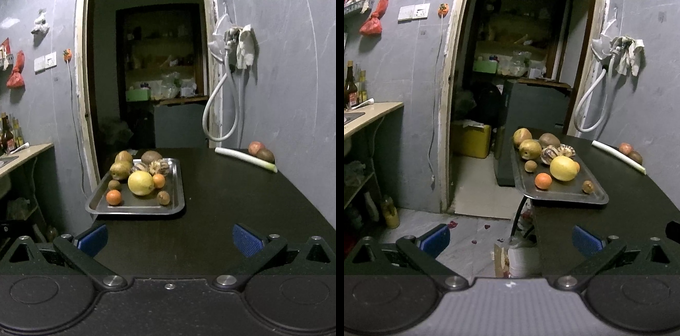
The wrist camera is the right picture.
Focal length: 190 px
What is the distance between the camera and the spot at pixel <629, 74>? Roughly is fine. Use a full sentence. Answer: The distance from the camera to the spot at pixel <629, 74> is 704 mm.
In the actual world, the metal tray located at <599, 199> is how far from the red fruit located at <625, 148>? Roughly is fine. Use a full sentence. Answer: Between the metal tray located at <599, 199> and the red fruit located at <625, 148>, the distance is 422 mm.
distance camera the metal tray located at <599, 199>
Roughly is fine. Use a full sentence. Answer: Measured from the camera, the metal tray located at <599, 199> is 379 mm away.
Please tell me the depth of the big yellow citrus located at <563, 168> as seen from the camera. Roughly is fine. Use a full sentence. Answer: The image puts the big yellow citrus located at <563, 168> at a depth of 404 mm.
